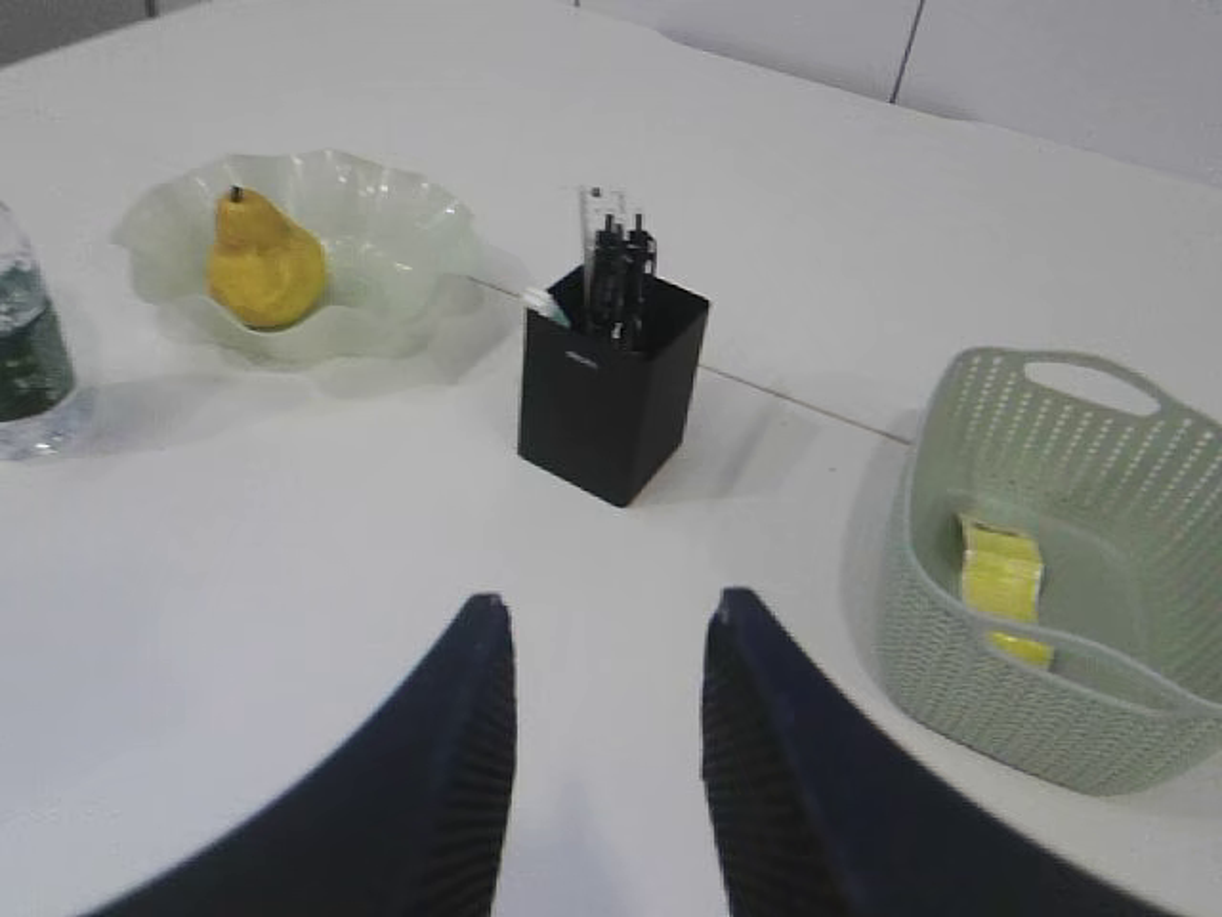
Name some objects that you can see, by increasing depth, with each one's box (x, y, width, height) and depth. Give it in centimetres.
1. clear plastic bottle: [0, 203, 90, 255], 47.8 cm
2. black pen holder: [519, 267, 191, 239], 48.3 cm
3. green plastic basket: [878, 348, 344, 447], 48.7 cm
4. yellow sponge: [959, 514, 93, 155], 48.9 cm
5. black pen: [586, 214, 40, 124], 49.8 cm
6. black pen: [619, 212, 38, 138], 50.3 cm
7. yellow pear: [208, 185, 119, 146], 56.5 cm
8. translucent scalloped bowl: [115, 151, 360, 214], 67.0 cm

